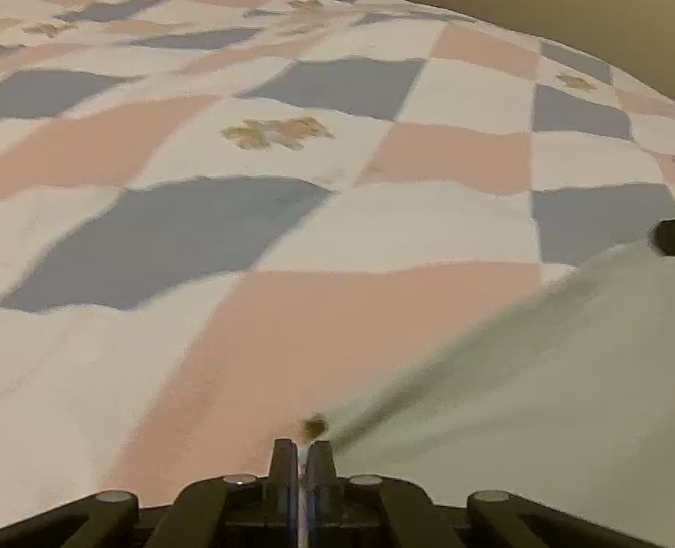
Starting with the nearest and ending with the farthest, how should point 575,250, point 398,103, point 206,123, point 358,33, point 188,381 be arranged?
point 188,381 < point 575,250 < point 206,123 < point 398,103 < point 358,33

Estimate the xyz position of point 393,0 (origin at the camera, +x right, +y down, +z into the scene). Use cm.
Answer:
(12.6, -59.6, 116.0)

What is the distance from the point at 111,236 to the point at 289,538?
22.9 centimetres

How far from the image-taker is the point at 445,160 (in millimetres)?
421

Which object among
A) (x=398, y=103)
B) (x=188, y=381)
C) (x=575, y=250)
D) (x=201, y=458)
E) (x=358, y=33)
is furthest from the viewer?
(x=358, y=33)

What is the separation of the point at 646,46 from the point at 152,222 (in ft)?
5.651

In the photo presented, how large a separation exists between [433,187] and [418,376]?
8.29 inches

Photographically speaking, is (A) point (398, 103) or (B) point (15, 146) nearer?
(B) point (15, 146)

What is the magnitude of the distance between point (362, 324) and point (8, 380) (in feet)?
0.457

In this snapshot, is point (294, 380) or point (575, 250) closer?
point (294, 380)

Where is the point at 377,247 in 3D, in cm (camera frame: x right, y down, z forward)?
(2.0, -1.3, 28.2)

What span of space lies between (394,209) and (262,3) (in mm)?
791

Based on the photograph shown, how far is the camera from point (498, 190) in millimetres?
393

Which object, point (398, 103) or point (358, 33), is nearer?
point (398, 103)

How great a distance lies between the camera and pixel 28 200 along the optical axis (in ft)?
1.003

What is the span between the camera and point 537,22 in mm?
1715

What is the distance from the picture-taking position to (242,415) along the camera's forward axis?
7.28 inches

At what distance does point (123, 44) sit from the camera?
0.624 metres

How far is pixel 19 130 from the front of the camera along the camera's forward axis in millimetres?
380

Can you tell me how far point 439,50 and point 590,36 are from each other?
52.25 inches

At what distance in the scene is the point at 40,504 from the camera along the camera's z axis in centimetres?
14.7

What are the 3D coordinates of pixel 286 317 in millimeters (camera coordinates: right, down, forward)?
(-20, 17, 227)

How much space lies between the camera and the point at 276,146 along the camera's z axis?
1.262 feet
